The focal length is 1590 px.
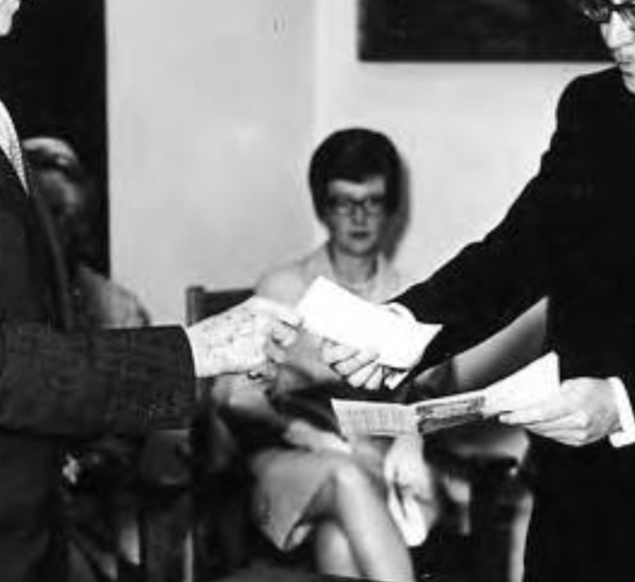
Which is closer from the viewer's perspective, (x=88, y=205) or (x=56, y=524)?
(x=56, y=524)

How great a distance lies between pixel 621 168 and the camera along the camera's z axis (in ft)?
8.81

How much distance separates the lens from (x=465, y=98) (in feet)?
16.2

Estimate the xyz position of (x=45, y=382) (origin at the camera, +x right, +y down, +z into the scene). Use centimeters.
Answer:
(-38, 13, 220)

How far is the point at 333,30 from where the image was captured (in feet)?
17.0

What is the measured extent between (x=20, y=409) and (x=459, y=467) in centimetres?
238

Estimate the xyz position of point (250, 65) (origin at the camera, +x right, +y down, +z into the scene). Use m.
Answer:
(-0.21, -0.70, 4.93)

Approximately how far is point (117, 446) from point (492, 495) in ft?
3.43

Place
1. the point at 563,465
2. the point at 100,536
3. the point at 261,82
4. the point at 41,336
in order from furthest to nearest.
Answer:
1. the point at 261,82
2. the point at 100,536
3. the point at 563,465
4. the point at 41,336

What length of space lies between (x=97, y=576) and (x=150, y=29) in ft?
5.04

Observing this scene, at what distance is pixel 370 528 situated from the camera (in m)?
4.17

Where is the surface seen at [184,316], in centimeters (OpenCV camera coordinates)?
(-39, 7, 469)

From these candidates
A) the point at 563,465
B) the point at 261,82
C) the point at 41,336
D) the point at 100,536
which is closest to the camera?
the point at 41,336

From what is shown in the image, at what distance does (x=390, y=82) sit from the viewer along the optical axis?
200 inches

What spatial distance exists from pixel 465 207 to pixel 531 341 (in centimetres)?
50

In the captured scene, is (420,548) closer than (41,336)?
No

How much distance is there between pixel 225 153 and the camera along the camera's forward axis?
4.86 metres

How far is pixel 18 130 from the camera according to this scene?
399 centimetres

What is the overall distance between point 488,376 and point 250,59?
1222 mm

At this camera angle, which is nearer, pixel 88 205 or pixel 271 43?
pixel 88 205

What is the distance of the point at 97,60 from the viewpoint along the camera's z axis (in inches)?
168

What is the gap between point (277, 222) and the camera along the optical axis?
5132 millimetres

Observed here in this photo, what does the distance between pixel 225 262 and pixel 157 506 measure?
3.18ft
